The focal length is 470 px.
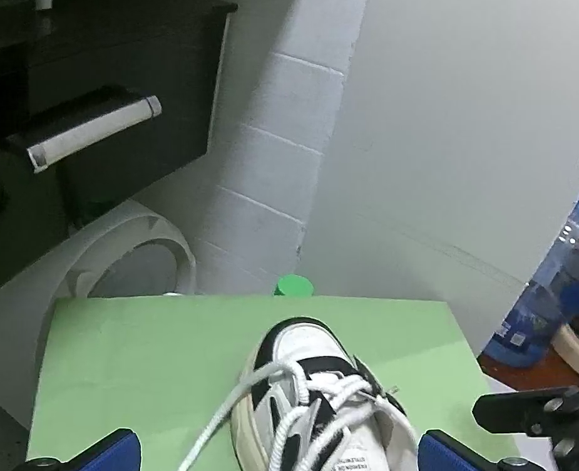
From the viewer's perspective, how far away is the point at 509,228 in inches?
18.98

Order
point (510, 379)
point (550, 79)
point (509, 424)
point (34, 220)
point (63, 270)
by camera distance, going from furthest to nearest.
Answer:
point (510, 379) → point (63, 270) → point (550, 79) → point (34, 220) → point (509, 424)

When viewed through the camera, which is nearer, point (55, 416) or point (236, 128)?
point (55, 416)

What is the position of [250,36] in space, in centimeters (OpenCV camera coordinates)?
(-4.4, -23.9, 51.9)

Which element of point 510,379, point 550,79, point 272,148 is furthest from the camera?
point 510,379

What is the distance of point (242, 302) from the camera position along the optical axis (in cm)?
48.4

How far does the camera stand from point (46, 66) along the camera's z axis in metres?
0.296

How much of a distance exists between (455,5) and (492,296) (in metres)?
0.337

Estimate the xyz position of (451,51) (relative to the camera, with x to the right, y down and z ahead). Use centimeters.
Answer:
(16.1, -19.4, 42.9)

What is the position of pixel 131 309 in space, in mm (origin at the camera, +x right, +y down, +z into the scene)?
(-159, 71, 448)

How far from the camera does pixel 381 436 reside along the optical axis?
0.964 ft

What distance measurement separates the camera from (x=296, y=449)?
0.866 feet

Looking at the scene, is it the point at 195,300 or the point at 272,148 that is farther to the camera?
the point at 272,148

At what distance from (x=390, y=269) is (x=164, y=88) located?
342 millimetres

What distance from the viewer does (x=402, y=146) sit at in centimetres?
50.1

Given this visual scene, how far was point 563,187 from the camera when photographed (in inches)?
16.97

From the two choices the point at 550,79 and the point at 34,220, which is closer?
the point at 34,220

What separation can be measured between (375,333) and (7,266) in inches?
14.53

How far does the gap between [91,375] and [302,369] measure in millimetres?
201

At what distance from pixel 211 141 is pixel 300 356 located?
363mm

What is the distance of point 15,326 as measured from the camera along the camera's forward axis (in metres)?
0.458

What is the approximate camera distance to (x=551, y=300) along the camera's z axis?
0.881 metres

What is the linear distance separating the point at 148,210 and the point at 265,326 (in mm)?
237
